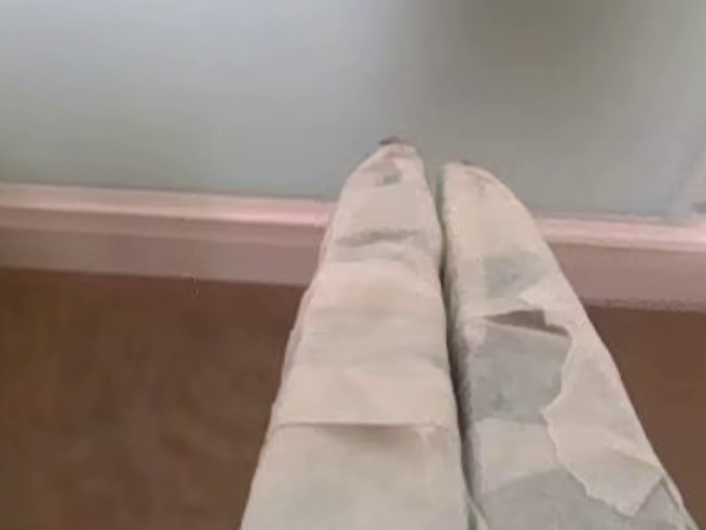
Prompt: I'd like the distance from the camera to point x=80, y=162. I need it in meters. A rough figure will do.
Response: 0.71

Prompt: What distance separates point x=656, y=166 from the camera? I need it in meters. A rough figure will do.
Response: 0.68

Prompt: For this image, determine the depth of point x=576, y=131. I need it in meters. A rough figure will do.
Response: 0.65

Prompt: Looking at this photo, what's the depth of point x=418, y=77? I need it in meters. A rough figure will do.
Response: 0.61

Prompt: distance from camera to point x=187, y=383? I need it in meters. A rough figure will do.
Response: 0.75

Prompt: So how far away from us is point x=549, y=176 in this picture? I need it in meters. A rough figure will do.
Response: 0.69

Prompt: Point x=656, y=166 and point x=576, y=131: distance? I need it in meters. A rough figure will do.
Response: 0.06

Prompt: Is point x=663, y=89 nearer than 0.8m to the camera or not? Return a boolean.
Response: true

